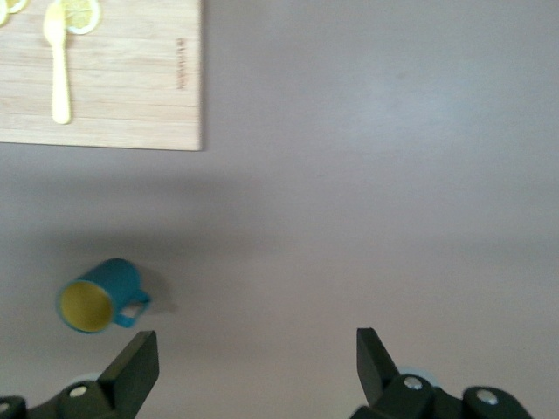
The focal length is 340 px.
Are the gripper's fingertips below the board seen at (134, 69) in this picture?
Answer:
yes
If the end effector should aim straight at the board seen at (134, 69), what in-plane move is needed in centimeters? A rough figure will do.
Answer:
left: 19 and up: 22
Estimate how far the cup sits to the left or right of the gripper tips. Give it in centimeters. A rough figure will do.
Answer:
left: 27
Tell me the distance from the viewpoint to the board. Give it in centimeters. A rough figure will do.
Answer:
47
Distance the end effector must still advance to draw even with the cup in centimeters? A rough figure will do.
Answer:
32
